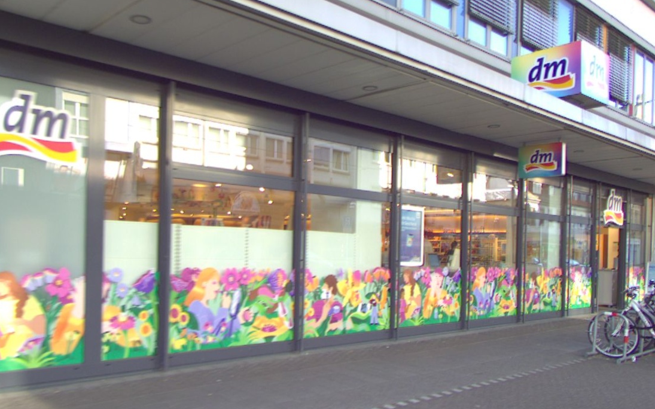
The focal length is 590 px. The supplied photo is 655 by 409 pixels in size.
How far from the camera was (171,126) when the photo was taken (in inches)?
318

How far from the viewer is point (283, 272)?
7827 millimetres

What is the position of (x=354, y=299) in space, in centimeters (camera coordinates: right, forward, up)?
(39, 887, -136)

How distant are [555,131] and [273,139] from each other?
17.1 ft

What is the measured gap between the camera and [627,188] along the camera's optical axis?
1670 centimetres

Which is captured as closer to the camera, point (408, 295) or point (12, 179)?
point (12, 179)

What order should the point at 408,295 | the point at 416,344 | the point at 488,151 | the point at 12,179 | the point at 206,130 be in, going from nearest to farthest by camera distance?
the point at 12,179 → the point at 206,130 → the point at 416,344 → the point at 408,295 → the point at 488,151

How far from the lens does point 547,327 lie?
11547mm

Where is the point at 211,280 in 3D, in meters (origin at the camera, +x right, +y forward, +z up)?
(-1.40, 6.99, -0.87)

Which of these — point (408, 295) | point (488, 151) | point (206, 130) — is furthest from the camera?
point (488, 151)

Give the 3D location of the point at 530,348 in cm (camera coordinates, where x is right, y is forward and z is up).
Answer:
(304, 927, -212)

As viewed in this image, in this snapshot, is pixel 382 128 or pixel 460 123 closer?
pixel 382 128

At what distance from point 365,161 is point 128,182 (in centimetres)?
419

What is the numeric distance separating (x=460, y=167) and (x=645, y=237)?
8981mm

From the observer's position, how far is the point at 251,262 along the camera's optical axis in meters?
7.54

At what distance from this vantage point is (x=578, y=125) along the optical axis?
10.7 meters

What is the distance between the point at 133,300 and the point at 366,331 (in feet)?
12.9

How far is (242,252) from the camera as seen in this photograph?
24.4ft

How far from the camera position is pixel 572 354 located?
9.12 m

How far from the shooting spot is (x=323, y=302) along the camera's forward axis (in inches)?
329

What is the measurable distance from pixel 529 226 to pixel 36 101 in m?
9.87

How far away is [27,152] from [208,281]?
250 cm

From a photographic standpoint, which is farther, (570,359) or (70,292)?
(570,359)
